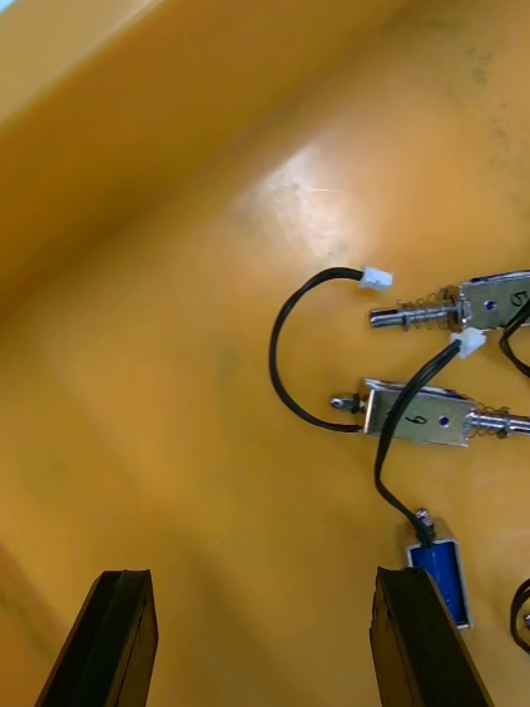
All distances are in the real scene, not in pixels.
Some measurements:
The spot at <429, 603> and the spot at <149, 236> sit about 12.1 centimeters from each other.
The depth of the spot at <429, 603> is 9.0 centimeters.
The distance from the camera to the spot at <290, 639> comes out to 16.4 centimeters.
